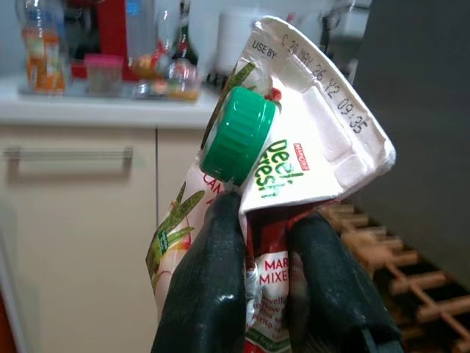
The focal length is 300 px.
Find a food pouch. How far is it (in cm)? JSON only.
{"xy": [325, 146], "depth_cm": 7.6}
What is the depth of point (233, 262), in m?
0.061
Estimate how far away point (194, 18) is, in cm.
93.6
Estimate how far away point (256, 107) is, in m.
0.081
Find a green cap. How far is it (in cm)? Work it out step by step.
Location: (237, 136)
Endpoints: (218, 179), (257, 93)
Size in the image = sqrt((257 - 218)^2 + (179 - 93)^2) = 94 px
True size ≈ 2.6 cm
Depth = focal length * true size / size in the image = 300 * 2.6 / 94 = 8.3 cm
